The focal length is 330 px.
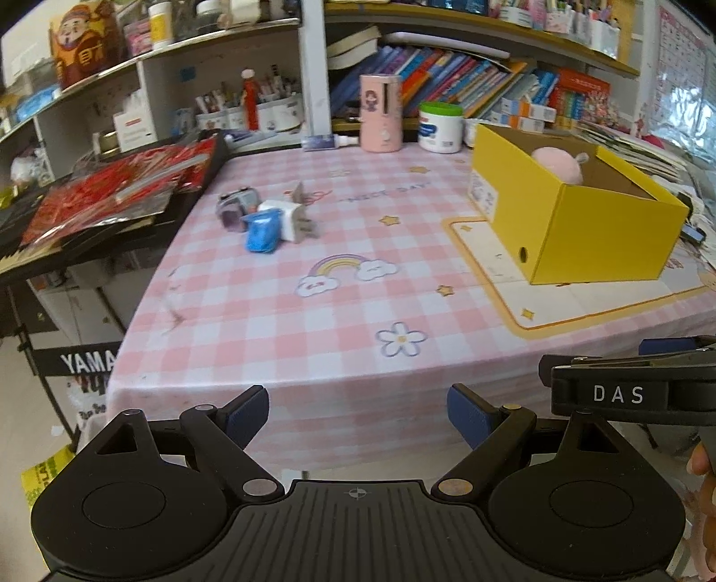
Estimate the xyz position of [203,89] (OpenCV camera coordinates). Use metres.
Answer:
(-0.462, -0.651, 0.754)

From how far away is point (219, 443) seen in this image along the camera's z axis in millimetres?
75

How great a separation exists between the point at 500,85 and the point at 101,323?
1504mm

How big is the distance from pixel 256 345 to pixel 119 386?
0.456 ft

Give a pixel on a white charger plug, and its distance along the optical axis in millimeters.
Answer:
[286,217], 358 millimeters

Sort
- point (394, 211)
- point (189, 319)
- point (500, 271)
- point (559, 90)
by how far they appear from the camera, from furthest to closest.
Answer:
1. point (559, 90)
2. point (394, 211)
3. point (500, 271)
4. point (189, 319)

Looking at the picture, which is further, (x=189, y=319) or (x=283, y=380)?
(x=189, y=319)

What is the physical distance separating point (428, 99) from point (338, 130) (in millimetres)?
243

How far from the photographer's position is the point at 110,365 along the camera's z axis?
0.78 metres

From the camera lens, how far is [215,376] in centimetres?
25.0

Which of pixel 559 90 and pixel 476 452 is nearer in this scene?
pixel 476 452

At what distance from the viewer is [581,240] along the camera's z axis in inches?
11.13

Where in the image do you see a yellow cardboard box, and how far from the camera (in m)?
(581, 233), 0.277 m

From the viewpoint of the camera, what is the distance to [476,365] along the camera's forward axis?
0.26m

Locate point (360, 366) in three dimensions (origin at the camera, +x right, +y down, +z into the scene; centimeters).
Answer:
(0.1, 4.5, 25.8)

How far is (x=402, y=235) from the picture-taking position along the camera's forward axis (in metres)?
0.39

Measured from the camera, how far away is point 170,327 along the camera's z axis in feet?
0.95

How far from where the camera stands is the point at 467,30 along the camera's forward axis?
594mm

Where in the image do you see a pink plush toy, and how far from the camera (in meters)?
[559,164], 0.357 meters

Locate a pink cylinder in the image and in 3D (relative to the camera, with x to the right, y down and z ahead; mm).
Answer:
(380, 114), at (40, -376, 569)

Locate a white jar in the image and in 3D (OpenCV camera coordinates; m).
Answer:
(441,128), at (0.163, -0.363, 0.588)

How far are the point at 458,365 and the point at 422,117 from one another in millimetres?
560
